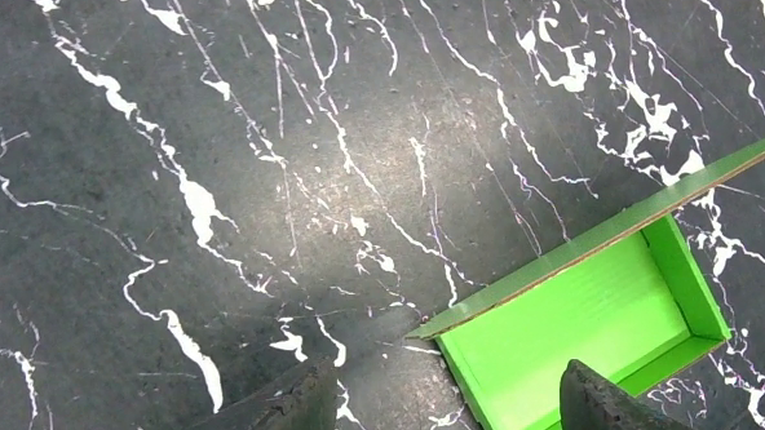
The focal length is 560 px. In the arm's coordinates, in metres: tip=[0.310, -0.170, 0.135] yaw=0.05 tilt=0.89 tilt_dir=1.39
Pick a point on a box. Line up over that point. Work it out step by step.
Box: pixel (607, 304)
Going straight down, the gripper lands at: (382, 328)
Gap right in the picture ~ 0.115 m
Gap up in the picture ~ 0.010 m
Picture right, in the arm's axes = (cos(yaw), sin(yaw)) = (cos(0.05), sin(0.05)) = (0.999, 0.050)
Picture up, in the arm's axes = (-sin(yaw), cos(yaw)) = (-0.050, 0.999)
Move = gap right * picture right + gap up * picture up = 0.115 * (0.999, 0.050) + 0.010 * (-0.050, 0.999) = (0.114, 0.016) m
Goal = tip + move = (0.310, -0.170) + (0.114, 0.016) = (0.424, -0.154) m
Length of the move = sqrt(0.114**2 + 0.016**2) = 0.115 m
Lined up before the move (within 0.02 m)? 0.115 >= 0.02, so no
